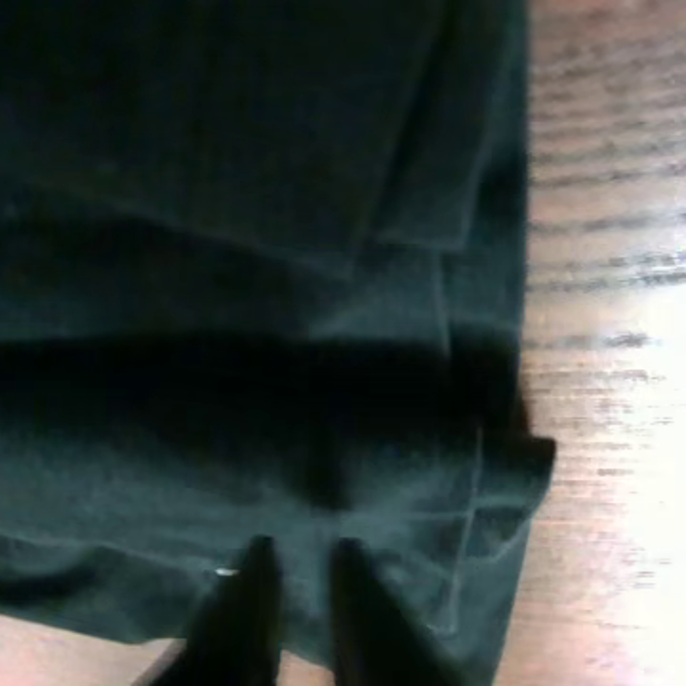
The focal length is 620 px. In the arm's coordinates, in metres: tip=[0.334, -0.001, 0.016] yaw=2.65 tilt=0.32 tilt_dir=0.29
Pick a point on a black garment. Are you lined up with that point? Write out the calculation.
Black garment: pixel (111, 235)
Where the gripper would land: (318, 509)
Offset right in the picture ≈ -0.037 m
Offset up in the picture ≈ 0.039 m
Picture right, in the arm's axes = (cos(yaw), sin(yaw)) = (cos(2.65), sin(2.65)) = (-0.882, 0.472)
Picture up, in the arm's axes = (-sin(yaw), cos(yaw)) = (-0.472, -0.882)
Move = offset right × picture right + offset up × picture up = -0.037 × (-0.882, 0.472) + 0.039 × (-0.472, -0.882) = (0.014, -0.052) m
Goal = tip + move = (0.334, -0.001) + (0.014, -0.052) = (0.348, -0.053) m
Distance to move = √(0.014² + (-0.052)²) = 0.054 m
Lined up (within 0.02 m)? 0.054 ≥ 0.02, so no
